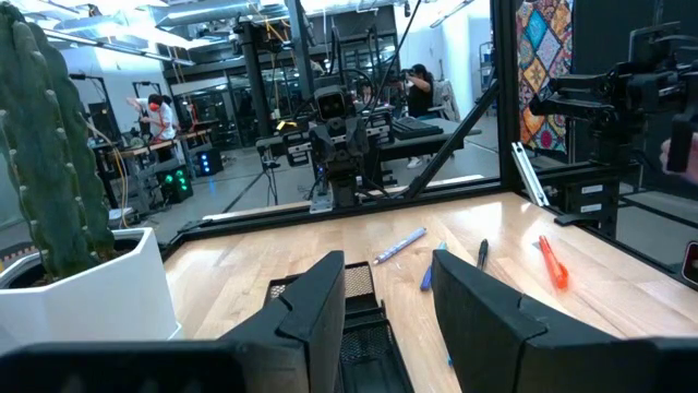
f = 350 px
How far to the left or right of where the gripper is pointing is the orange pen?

My estimate is 24.0 centimeters to the right.

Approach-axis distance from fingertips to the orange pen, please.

27.5 centimeters forward.

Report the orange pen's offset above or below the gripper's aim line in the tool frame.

Looks like 17.2 centimeters down.

